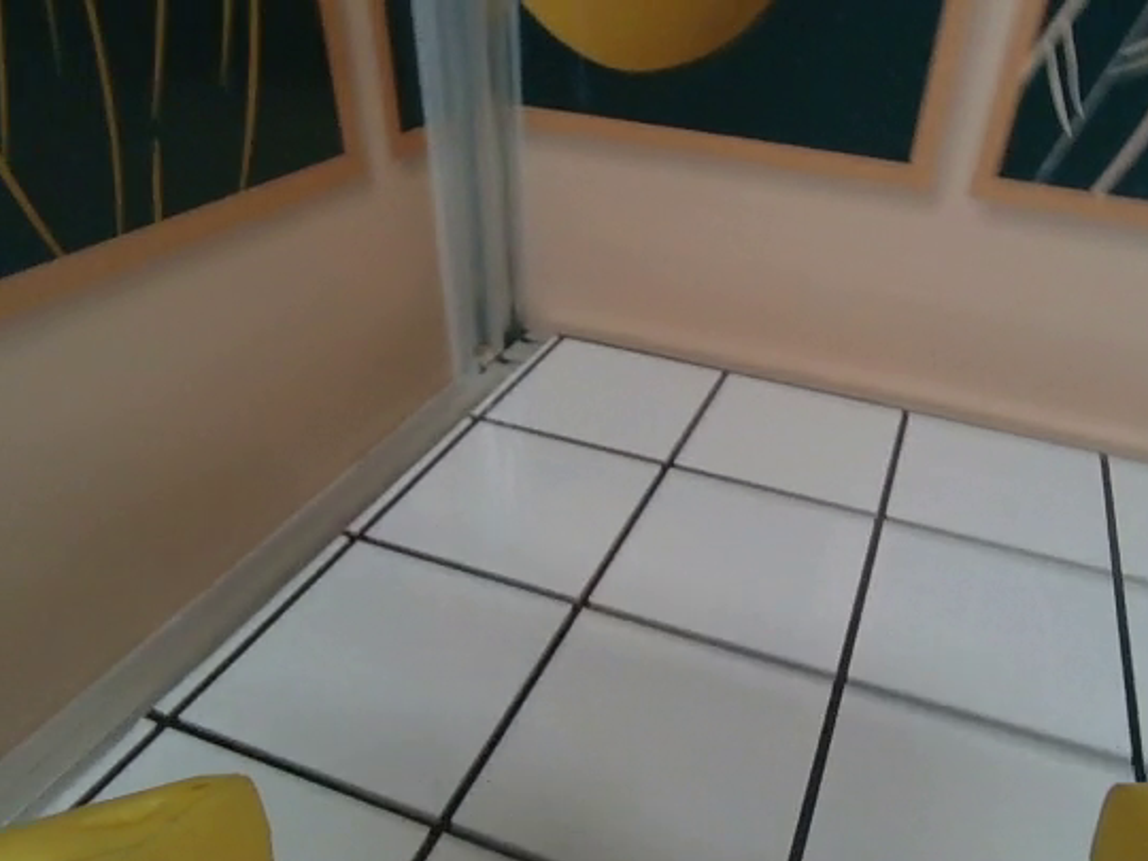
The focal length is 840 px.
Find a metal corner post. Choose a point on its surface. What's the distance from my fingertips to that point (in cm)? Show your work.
Where the fingertips would meet: pixel (682, 821), depth: about 9.4 cm
Metal corner post: pixel (473, 171), depth: about 47.1 cm
Forward = object depth - fingertip depth = 47.1 - 9.4 = 37.7 cm
Right of the fingertips: about -11.2 cm
Down from the fingertips: about -22.8 cm
Distance = sqrt(forward^2 + right^2 + down^2) = sqrt(37.7^2 + (-11.2)^2 + (-22.8)^2) = 45.5 cm
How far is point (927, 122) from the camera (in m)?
0.405
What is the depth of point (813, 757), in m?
0.269
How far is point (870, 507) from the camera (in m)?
0.378
